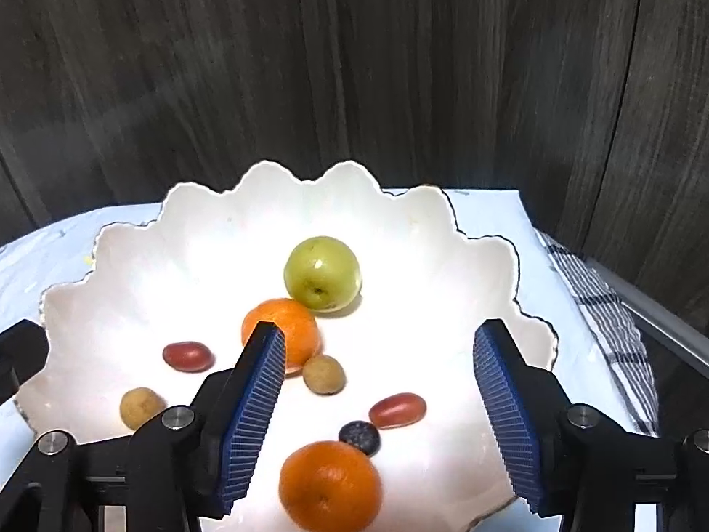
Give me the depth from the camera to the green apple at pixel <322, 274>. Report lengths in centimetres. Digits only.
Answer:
25.9
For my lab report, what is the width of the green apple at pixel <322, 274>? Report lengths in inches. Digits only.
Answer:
1.8
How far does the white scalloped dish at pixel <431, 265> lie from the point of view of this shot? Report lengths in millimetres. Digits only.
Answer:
270
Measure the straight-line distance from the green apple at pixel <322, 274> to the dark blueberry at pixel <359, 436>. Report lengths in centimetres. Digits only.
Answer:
9.6
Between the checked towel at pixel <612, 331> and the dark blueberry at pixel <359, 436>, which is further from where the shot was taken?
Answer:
checked towel
